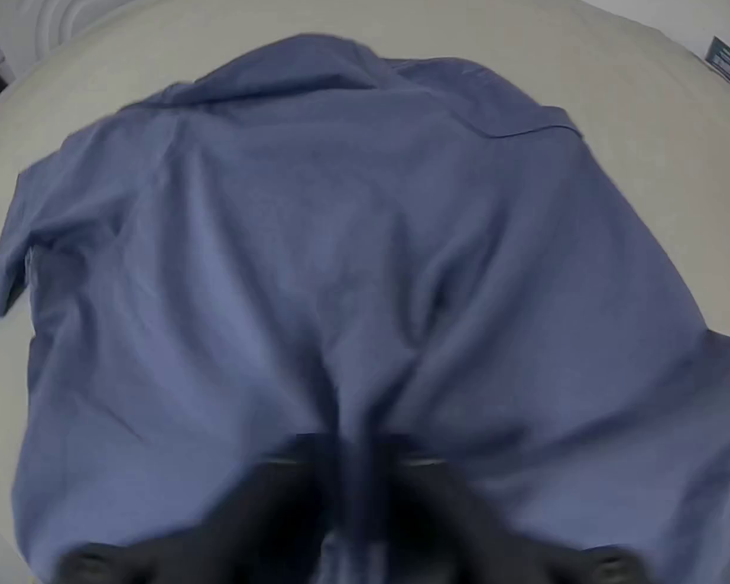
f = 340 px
Does the spot at pixel (x=502, y=255) fall at a range of less than 30 cm from the camera?
=> Yes
What's the camera's distance to the spot at pixel (x=456, y=337)? Report lengths in cm. Leave out the unit.
=> 15.1
Say the depth of the spot at pixel (x=286, y=350). Report lengths in cm. Leave out the unit.
=> 15.1
Let me know the depth of the spot at pixel (x=140, y=157). Report lengths in cm. Leave out the unit.
=> 19.1
what's the real distance the spot at pixel (x=456, y=337) to the spot at pixel (x=404, y=110)
Report lengths in cm. Leave out the unit.
=> 15.3
distance camera the spot at pixel (x=236, y=303)
Report lengths in cm. Leave out the unit.
=> 15.9
Depth of the spot at pixel (x=404, y=110) from the viewer? Report lengths in cm. Leave out the unit.
=> 20.4
i need the depth for the spot at pixel (x=632, y=351)
Report lengths in cm. Leave out the unit.
=> 15.5
